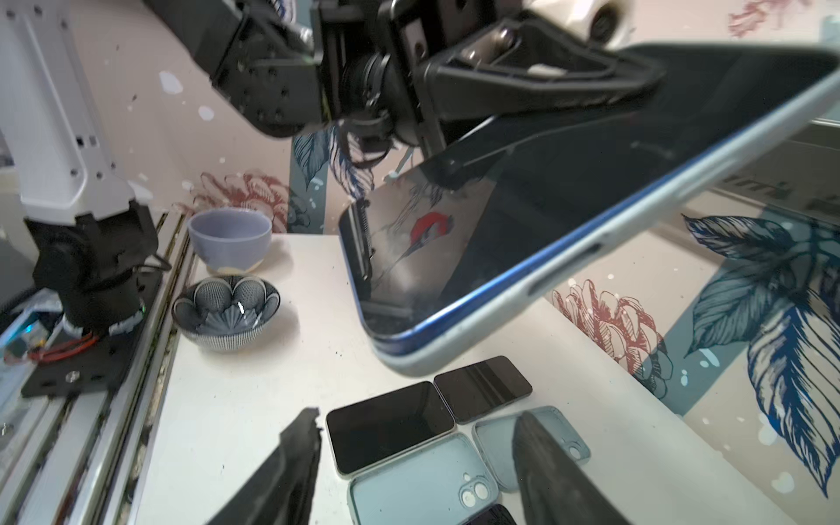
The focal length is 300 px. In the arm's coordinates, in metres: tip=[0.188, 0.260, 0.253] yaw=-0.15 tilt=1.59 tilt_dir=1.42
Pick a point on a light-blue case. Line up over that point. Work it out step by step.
Light-blue case: at (415, 491)
Spot straight below the gripper: (415, 426)
Gap right in the picture ≈ 0.054 m
Gap up in the picture ≈ 0.111 m (measured in the arm's xy plane; from this camera angle, the point appears below the landing spot)
Picture right, in the arm's axes = (cos(yaw), sin(yaw)) = (cos(-0.15), sin(-0.15)) = (0.989, -0.149)
Picture up, in the arm's axes = (-sin(yaw), cos(yaw)) = (0.149, 0.989)
Move = gap right · picture right + gap up · picture up = 0.054 · (0.989, -0.149) + 0.111 · (0.149, 0.989) = (0.070, 0.102) m
New position = tip + move = (0.188, 0.260) + (0.070, 0.102) = (0.258, 0.362) m
Length of the move = √(0.070² + 0.102²) = 0.124 m
Lined up before moving (within 0.02 m)? 0.124 ≥ 0.02, so no
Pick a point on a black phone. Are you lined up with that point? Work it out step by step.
Black phone: at (377, 427)
Spot straight below the gripper: (415, 426)
Gap right in the picture ≈ 0.007 m (measured in the arm's xy plane; from this camera angle, the point appears left of the landing spot)
Gap up in the picture ≈ 0.166 m
Picture right, in the arm's axes = (cos(yaw), sin(yaw)) = (cos(-0.15), sin(-0.15)) = (0.989, -0.149)
Picture up, in the arm's axes = (-sin(yaw), cos(yaw)) = (0.149, 0.989)
Move = gap right · picture right + gap up · picture up = 0.007 · (0.989, -0.149) + 0.166 · (0.149, 0.989) = (0.032, 0.163) m
New position = tip + move = (0.188, 0.260) + (0.032, 0.163) = (0.220, 0.423) m
Length of the move = √(0.032² + 0.163²) = 0.166 m
Lined up (within 0.02 m)? 0.166 ≥ 0.02, so no
